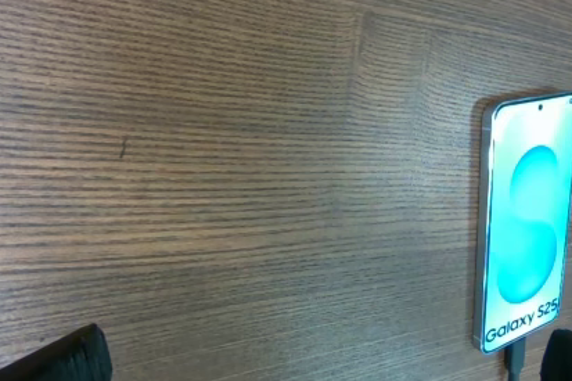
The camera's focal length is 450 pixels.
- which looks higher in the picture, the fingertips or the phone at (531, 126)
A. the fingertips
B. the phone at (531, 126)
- B
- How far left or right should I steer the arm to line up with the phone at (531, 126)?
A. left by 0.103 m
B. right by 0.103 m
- B
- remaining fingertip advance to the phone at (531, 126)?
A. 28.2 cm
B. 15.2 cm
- B
